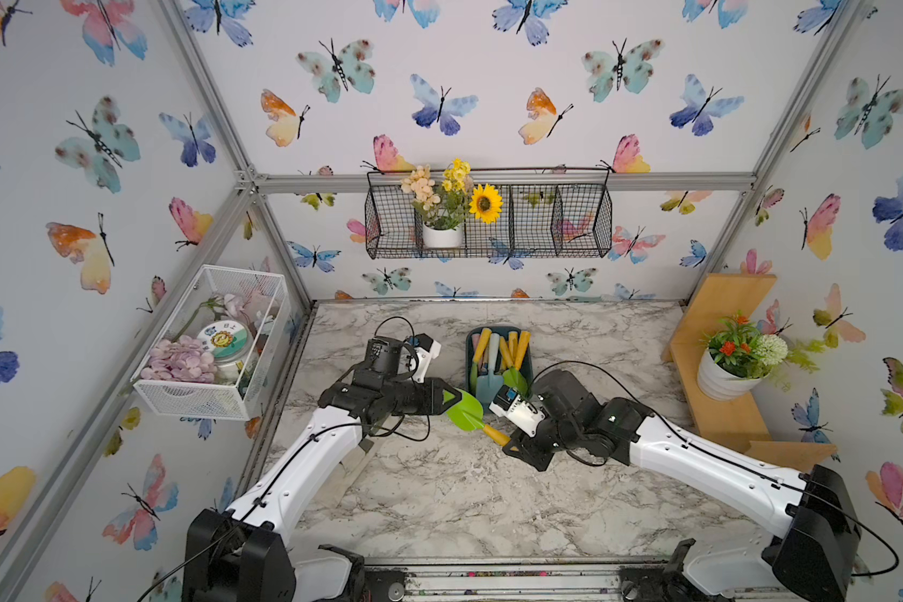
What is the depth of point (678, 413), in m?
0.994
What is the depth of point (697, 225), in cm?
105.4
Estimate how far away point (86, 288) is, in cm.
59.8
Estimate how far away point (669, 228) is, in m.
1.059
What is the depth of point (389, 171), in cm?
95.5
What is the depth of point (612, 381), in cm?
105.6
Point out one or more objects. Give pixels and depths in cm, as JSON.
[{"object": "sunflower bouquet white pot", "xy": [445, 199], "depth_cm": 87.8}, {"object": "red flower plant white pot", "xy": [733, 361], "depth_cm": 83.2}, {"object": "pink artificial flowers", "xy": [185, 359], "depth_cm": 60.8}, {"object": "white wire mesh basket", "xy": [217, 351], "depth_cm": 65.4}, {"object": "round green tin", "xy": [227, 340], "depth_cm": 66.6}, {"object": "wooden zigzag shelf", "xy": [701, 299], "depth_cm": 91.9}]
